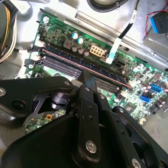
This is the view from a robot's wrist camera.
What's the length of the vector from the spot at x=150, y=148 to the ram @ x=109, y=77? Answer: 116 millimetres
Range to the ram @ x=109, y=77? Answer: 192 millimetres
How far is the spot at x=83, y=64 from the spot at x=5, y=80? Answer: 118 millimetres
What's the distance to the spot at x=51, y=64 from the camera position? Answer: 208 millimetres
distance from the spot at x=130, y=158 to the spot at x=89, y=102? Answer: 44 millimetres
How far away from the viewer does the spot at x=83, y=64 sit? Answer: 185 millimetres
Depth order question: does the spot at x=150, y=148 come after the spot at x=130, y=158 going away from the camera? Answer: yes
